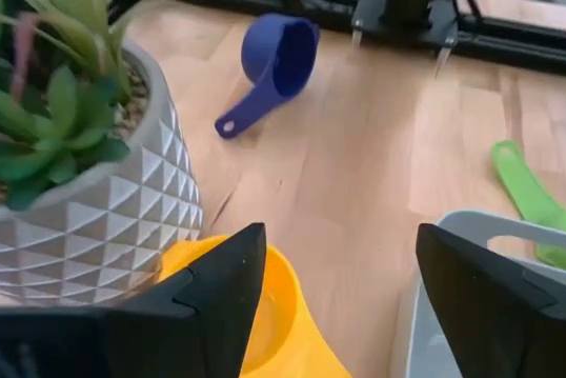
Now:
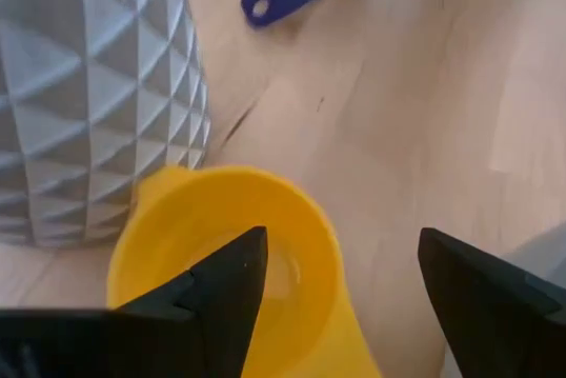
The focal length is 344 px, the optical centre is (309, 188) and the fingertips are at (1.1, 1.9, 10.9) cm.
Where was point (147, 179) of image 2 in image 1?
[168, 250]
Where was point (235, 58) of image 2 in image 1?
[214, 163]
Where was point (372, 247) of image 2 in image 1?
[329, 283]
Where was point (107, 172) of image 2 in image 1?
[144, 248]
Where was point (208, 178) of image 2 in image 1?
[207, 244]
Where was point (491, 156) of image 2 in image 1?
[409, 201]
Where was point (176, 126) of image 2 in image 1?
[182, 215]
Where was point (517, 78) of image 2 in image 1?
[420, 144]
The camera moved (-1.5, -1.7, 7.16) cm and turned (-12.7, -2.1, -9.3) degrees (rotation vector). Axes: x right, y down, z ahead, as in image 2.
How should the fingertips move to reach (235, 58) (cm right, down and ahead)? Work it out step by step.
In image 1: (214, 163)
Lens distortion: small
Corrected for the turn = (214, 163) rotated by (12.7, 2.1, 9.3) degrees = (235, 70)
Disparity in y = 70 − 58 = 12 px
Pixels from centre = 70 − 188 = -118 px
Depth = (focal length × move down − pixels from centre × move ahead) ÷ disparity = (344 × (-1.7) − (-118) × 7.16) ÷ 12 = (-584.8 − (-844.88)) ÷ 12 = 260.08 ÷ 12 = 21.7 cm
Right of the camera = (x − centre x) × depth ÷ focal length = (235 − 309) × 21.7 ÷ 344 = -4.7 cm
Down from the camera = (y − centre y) × depth ÷ focal length = (58 − 188) × 21.7 ÷ 344 = -8.2 cm
From the fingertips = (right, down, depth) − fingertips = (-4.7, -8.2, 21.7) − (1.1, 1.9, 10.9) = (-5.8, -10.1, 10.8) cm
Between the fingers? no
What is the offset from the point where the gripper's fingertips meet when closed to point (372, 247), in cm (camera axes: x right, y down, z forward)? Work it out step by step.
In image 1: (329, 283)
Lens distortion: small
Corrected for the turn = (329, 283) rotated by (12.7, 2.1, 9.3) degrees = (332, 208)
Disparity in x = 332 − 372 = -40 px
Pixels from centre = 332 − 309 = 23 px
Depth = (focal length × move right − pixels from centre × move ahead) ÷ disparity = (344 × (-1.5) − 23 × 7.16) ÷ (-40) = (-516 − 164.68) ÷ (-40) = -680.68 ÷ (-40) = 17.0 cm
Right of the camera = (x − centre x) × depth ÷ focal length = (372 − 309) × 17.0 ÷ 344 = 3.1 cm
Down from the camera = (y − centre y) × depth ÷ focal length = (247 − 188) × 17.0 ÷ 344 = 2.9 cm
From the fingertips = (right, down, depth) − fingertips = (3.1, 2.9, 17.0) − (1.1, 1.9, 10.9) = (2.0, 1.0, 6.1) cm
Between the fingers? no
